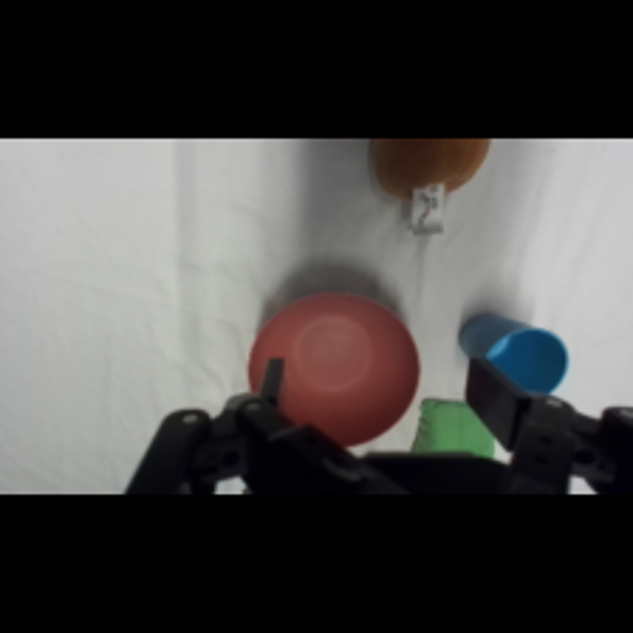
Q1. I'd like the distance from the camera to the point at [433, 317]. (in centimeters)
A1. 39.5

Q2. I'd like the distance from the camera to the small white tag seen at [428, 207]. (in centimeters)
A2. 33.7

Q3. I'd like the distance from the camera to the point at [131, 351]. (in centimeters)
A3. 40.9

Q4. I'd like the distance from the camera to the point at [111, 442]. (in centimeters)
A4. 44.5

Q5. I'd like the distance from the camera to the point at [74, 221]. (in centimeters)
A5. 36.6

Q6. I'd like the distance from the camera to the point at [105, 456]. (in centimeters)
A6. 45.1

